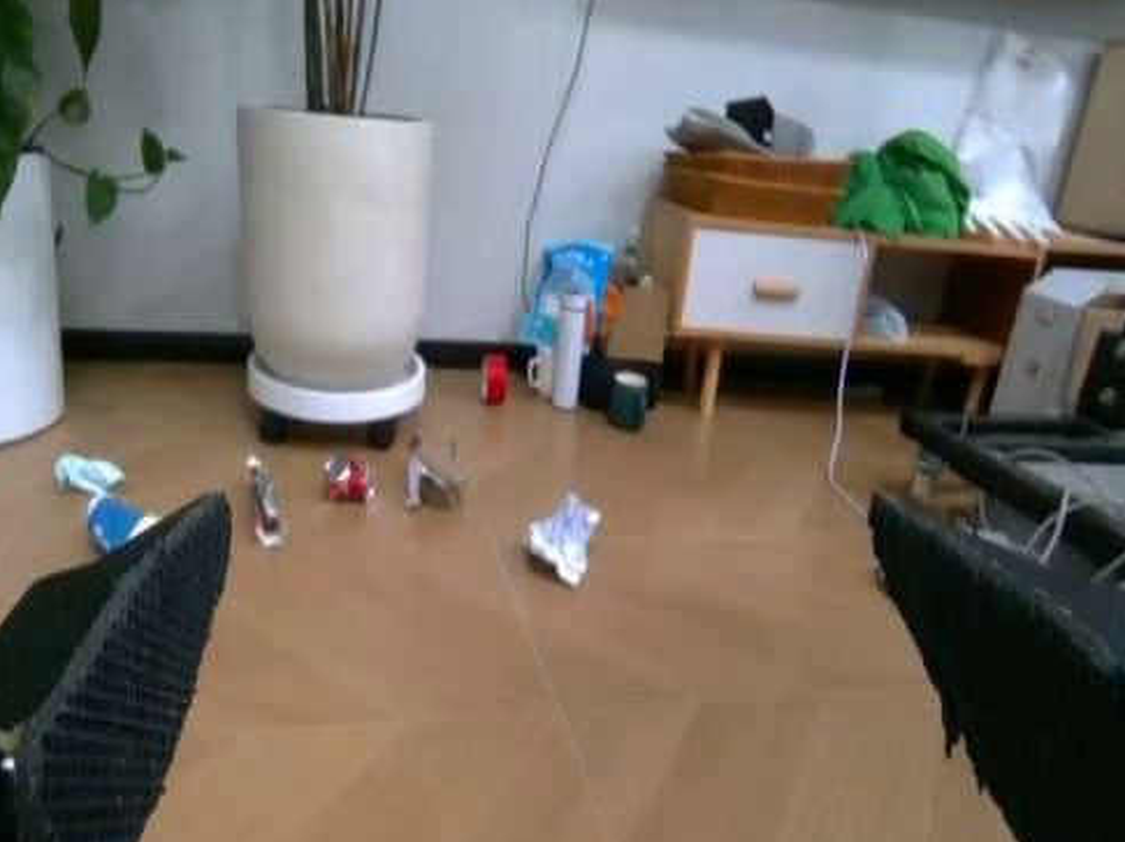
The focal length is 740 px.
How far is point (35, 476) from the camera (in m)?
1.355
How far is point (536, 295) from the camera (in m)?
2.059
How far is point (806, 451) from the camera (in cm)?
183.8
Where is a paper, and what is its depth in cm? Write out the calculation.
Pixel: (560, 539)
Endpoints: (543, 569), (593, 508)
Apparent size = √((593 - 543)² + (569 - 508)²) = 79 px
Physical size ≈ 12.8 cm
Distance = focal length × physical size / apparent size = 740 × 12.8 / 79 = 119.9 cm
